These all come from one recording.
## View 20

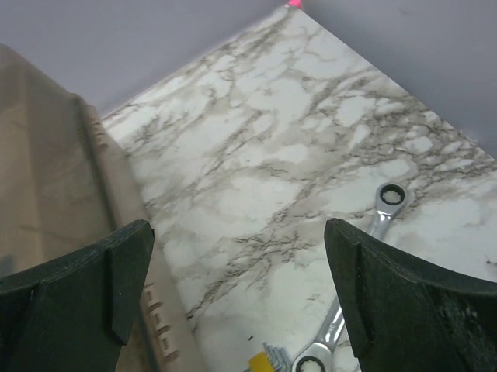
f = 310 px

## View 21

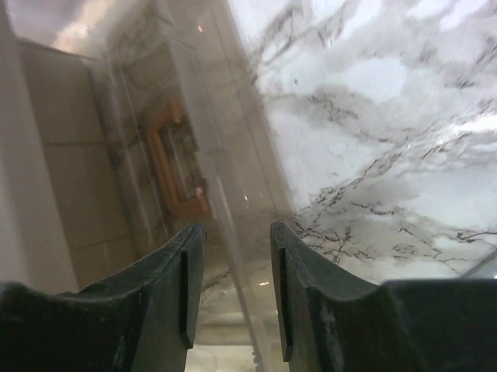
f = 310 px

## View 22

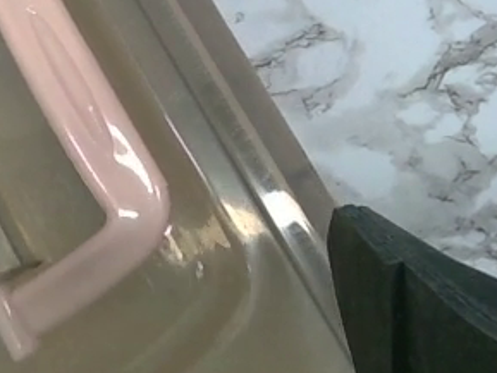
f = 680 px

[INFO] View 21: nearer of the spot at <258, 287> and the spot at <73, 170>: The spot at <258, 287>.
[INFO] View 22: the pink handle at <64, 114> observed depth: 18.6 centimeters.
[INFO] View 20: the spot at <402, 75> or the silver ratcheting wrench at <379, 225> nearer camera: The silver ratcheting wrench at <379, 225>.
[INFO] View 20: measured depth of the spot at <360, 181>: 36.0 centimeters.
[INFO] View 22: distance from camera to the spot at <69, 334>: 18.1 centimeters.
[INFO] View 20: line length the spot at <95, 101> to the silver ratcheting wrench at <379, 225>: 50.4 centimeters.
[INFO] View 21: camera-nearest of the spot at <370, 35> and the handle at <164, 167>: The spot at <370, 35>.
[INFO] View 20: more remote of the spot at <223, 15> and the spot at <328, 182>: The spot at <223, 15>.
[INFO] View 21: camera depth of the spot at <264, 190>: 27.0 centimeters.
